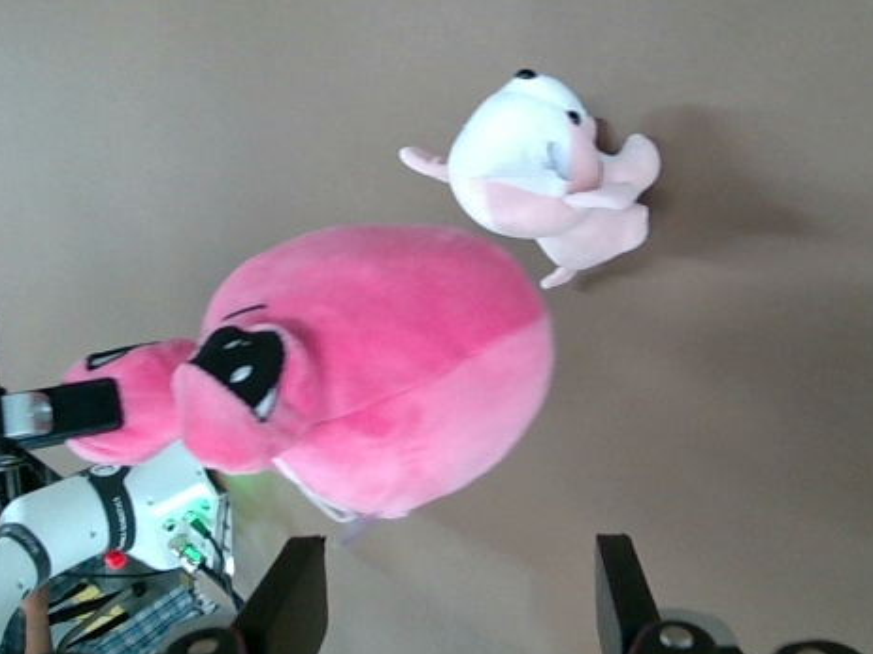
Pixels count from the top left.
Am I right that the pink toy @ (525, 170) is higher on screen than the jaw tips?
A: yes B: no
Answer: A: yes
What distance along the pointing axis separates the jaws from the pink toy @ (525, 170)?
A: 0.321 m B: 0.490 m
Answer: A: 0.321 m
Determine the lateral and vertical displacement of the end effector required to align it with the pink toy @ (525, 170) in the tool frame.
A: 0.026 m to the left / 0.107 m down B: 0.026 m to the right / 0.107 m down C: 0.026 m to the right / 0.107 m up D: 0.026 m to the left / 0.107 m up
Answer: C: 0.026 m to the right / 0.107 m up
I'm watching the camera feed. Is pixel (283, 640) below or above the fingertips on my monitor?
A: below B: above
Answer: A: below
